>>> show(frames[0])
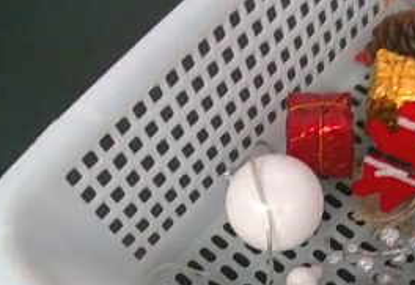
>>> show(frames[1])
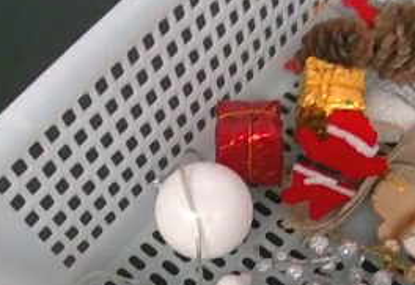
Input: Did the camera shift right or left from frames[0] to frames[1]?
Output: Right.
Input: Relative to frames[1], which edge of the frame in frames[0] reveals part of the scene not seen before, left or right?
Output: Left.
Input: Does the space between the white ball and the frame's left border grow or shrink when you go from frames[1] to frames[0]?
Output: Grow.
